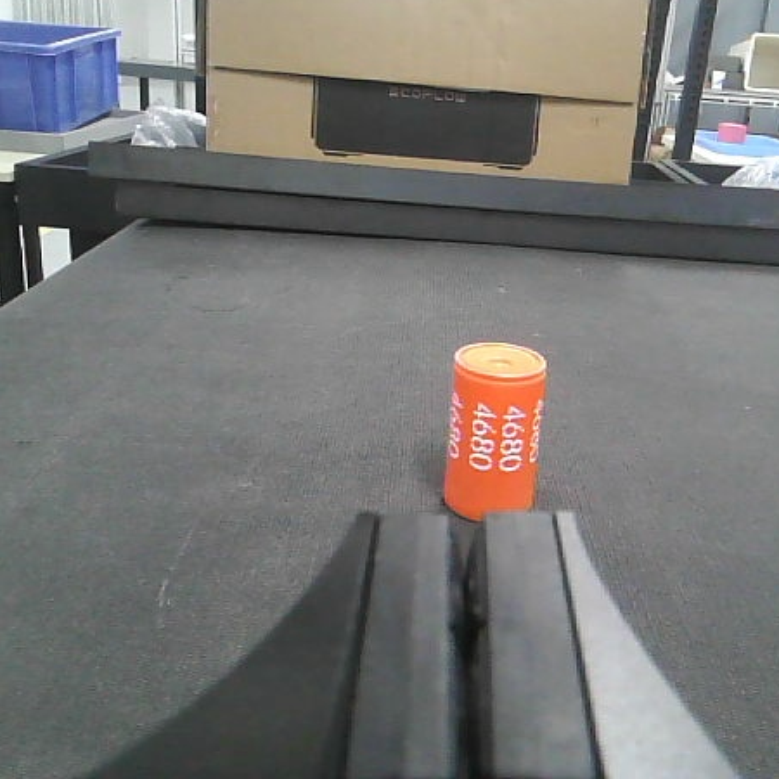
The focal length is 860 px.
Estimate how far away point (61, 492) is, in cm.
42.4
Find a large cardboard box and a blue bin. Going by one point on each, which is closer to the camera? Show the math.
Large cardboard box: at (426, 63), depth ≈ 89.4 cm
Blue bin: at (19, 70), depth ≈ 142.7 cm
Compare the depths: 89.4 < 142.7
Closer: large cardboard box
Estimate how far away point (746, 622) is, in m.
0.36
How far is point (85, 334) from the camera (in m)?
0.62
